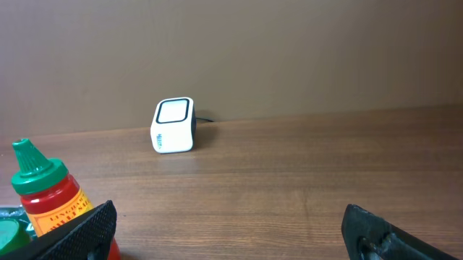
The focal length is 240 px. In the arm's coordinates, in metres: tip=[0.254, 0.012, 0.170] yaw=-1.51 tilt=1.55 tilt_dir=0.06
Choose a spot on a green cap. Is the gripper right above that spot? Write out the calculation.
Green cap: at (42, 172)
Spot straight below the gripper: below the image
Error right in the image ~ -0.170 m
Error up in the image ~ 0.095 m
Image right, in the arm's axes = (cos(yaw), sin(yaw)) = (cos(-1.51), sin(-1.51)) = (0.061, -0.998)
Image up, in the arm's axes = (-sin(yaw), cos(yaw)) = (0.998, 0.061)
Move = error right * image right + error up * image up = -0.170 * (0.061, -0.998) + 0.095 * (0.998, 0.061) = (0.084, 0.175) m
Goal = tip + move = (0.254, 0.012) + (0.084, 0.175) = (0.338, 0.187) m
Distance to move = sqrt(0.084**2 + 0.175**2) = 0.194 m
Lined up (within 0.02 m)? 0.194 >= 0.02, so no
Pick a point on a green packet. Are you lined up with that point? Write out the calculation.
Green packet: at (13, 212)
Spot straight below the gripper: below the image
Error right in the image ~ -0.356 m
Error up in the image ~ 0.195 m
Image right, in the arm's axes = (cos(yaw), sin(yaw)) = (cos(-1.51), sin(-1.51)) = (0.061, -0.998)
Image up, in the arm's axes = (-sin(yaw), cos(yaw)) = (0.998, 0.061)
Move = error right * image right + error up * image up = -0.356 * (0.061, -0.998) + 0.195 * (0.998, 0.061) = (0.173, 0.367) m
Goal = tip + move = (0.254, 0.012) + (0.173, 0.367) = (0.427, 0.379) m
Distance to move = sqrt(0.173**2 + 0.367**2) = 0.406 m
Lined up (within 0.02 m)? 0.406 >= 0.02, so no
